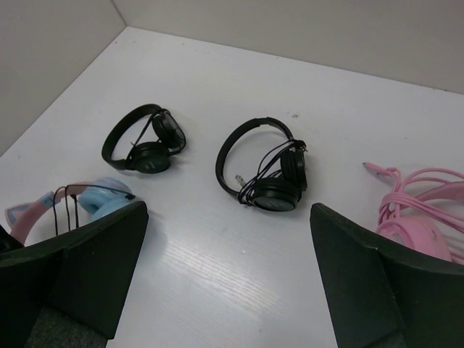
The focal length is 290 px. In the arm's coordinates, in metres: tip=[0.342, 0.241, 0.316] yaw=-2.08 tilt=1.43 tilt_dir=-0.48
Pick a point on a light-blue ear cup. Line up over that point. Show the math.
Light-blue ear cup: at (96, 197)
Going straight down, the gripper lands at: (277, 294)
Error right in the image: about -0.268 m
Error up in the image: about 0.138 m
Image right, in the arm's axes = (cos(yaw), sin(yaw)) = (cos(-2.08), sin(-2.08)) = (-0.487, -0.873)
Image up, in the arm's axes = (-sin(yaw), cos(yaw)) = (0.873, -0.487)
Move = error right * image right + error up * image up = -0.268 * (-0.487, -0.873) + 0.138 * (0.873, -0.487) = (0.251, 0.167) m
New position = tip + move = (0.342, 0.241) + (0.251, 0.167) = (0.593, 0.408) m
Length of the move = sqrt(0.251^2 + 0.167^2) = 0.301 m
Already lined up (within 0.02 m)? 0.301 >= 0.02, so no
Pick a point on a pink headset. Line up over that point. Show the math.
Pink headset: at (416, 232)
Going straight down, the gripper lands at: (277, 294)
Error right in the image: about 0.162 m
Error up in the image: about 0.044 m
Image right, in the arm's axes = (cos(yaw), sin(yaw)) = (cos(-2.08), sin(-2.08)) = (-0.487, -0.873)
Image up, in the arm's axes = (-sin(yaw), cos(yaw)) = (0.873, -0.487)
Move = error right * image right + error up * image up = 0.162 * (-0.487, -0.873) + 0.044 * (0.873, -0.487) = (-0.040, -0.163) m
New position = tip + move = (0.342, 0.241) + (-0.040, -0.163) = (0.302, 0.078) m
Length of the move = sqrt((-0.040)^2 + (-0.163)^2) = 0.168 m
Already lined up (within 0.02 m)? 0.168 >= 0.02, so no
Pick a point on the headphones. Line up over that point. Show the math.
Headphones: at (147, 157)
Going straight down, the gripper lands at: (277, 294)
Error right in the image: about -0.203 m
Error up in the image: about 0.215 m
Image right, in the arm's axes = (cos(yaw), sin(yaw)) = (cos(-2.08), sin(-2.08)) = (-0.487, -0.873)
Image up, in the arm's axes = (-sin(yaw), cos(yaw)) = (0.873, -0.487)
Move = error right * image right + error up * image up = -0.203 * (-0.487, -0.873) + 0.215 * (0.873, -0.487) = (0.287, 0.073) m
New position = tip + move = (0.342, 0.241) + (0.287, 0.073) = (0.629, 0.314) m
Length of the move = sqrt(0.287^2 + 0.073^2) = 0.296 m
Already lined up (within 0.02 m)? 0.296 >= 0.02, so no
